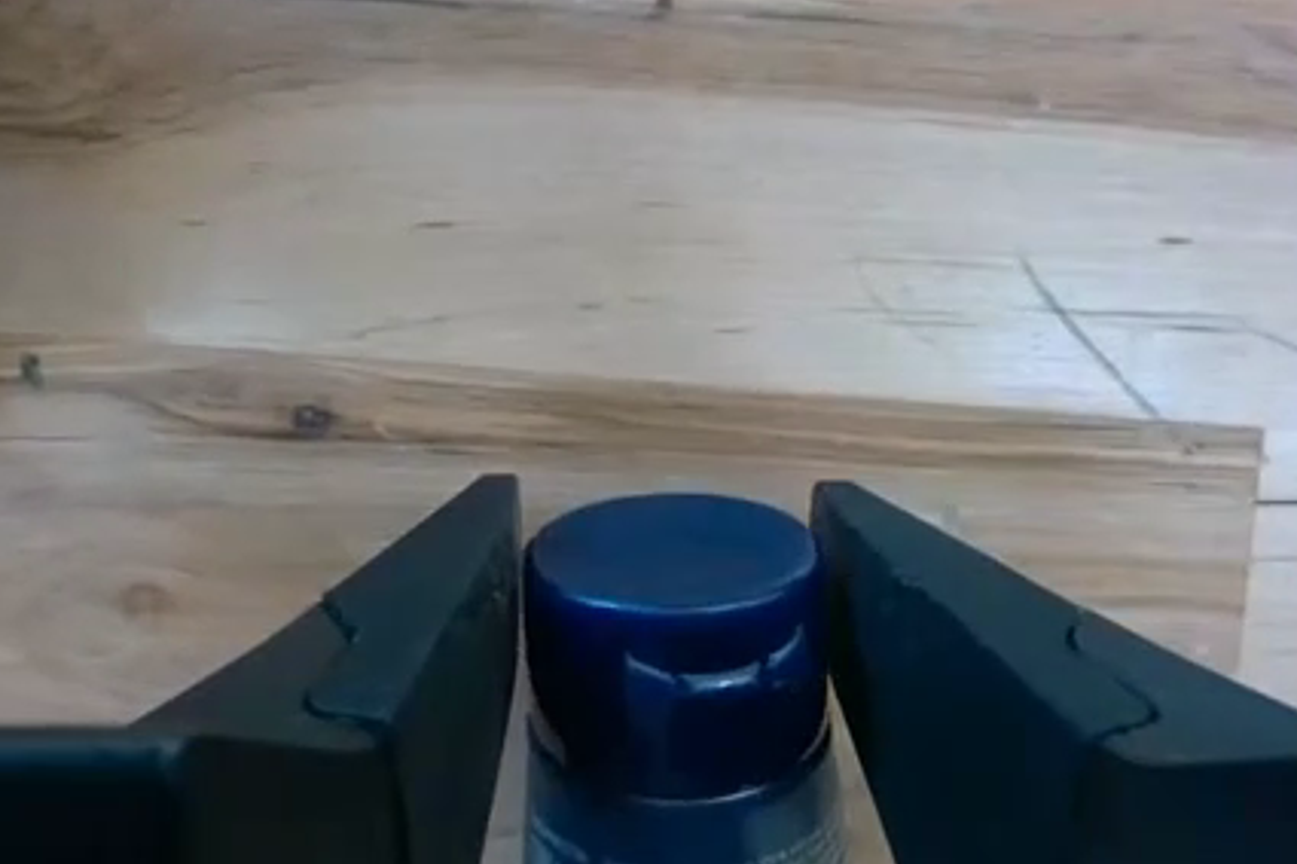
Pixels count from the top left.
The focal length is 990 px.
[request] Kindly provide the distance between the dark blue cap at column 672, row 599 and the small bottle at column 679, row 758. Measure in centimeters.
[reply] 1.3 centimeters
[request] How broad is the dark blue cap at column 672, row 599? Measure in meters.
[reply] 0.026 meters
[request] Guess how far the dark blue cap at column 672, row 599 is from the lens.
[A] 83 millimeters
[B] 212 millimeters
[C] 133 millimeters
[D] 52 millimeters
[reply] A
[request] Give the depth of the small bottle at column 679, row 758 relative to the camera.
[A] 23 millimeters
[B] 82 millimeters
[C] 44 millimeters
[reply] B
